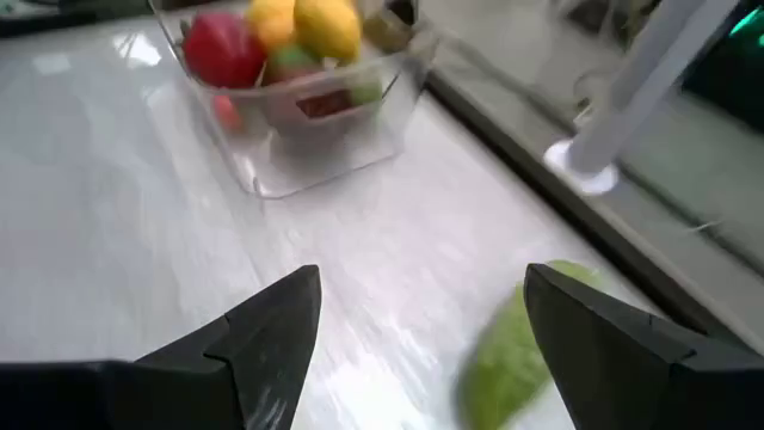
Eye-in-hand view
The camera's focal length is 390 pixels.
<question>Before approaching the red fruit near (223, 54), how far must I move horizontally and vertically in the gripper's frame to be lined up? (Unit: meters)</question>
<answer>Left 0.153 meters; up 0.072 meters</answer>
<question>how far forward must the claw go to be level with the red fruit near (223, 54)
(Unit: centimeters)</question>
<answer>26.3 centimeters</answer>
